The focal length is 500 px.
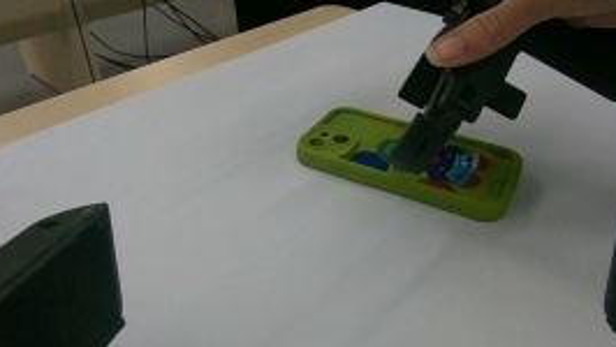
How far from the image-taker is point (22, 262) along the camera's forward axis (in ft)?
0.226

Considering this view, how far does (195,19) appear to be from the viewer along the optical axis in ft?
7.436

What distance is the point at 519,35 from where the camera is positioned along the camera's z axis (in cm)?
26.6

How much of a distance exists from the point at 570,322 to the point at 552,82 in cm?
29.8

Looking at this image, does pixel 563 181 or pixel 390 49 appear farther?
pixel 390 49

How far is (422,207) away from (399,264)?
0.186ft

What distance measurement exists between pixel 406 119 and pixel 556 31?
15.5cm

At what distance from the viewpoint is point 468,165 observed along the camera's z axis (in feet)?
1.126

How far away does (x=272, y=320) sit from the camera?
248 mm

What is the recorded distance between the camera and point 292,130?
0.403m

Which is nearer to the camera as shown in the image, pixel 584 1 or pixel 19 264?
pixel 19 264

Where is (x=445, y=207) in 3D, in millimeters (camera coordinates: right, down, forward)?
(88, 21, 317)

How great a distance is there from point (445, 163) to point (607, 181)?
11.5 cm

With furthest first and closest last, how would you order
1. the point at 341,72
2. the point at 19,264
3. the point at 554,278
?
the point at 341,72, the point at 554,278, the point at 19,264

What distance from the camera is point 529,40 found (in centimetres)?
28.2

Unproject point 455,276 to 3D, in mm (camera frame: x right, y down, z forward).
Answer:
(81, 57, 272)

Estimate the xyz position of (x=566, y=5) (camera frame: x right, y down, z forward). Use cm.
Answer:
(12.1, -7.8, 23.1)

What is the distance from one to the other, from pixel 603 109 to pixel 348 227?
27.7cm

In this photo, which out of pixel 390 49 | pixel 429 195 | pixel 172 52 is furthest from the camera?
pixel 172 52

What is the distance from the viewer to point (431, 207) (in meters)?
0.322

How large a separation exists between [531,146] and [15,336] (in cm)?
38.2

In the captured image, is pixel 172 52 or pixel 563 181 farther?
pixel 172 52

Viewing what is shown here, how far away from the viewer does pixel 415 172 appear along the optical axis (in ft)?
0.998
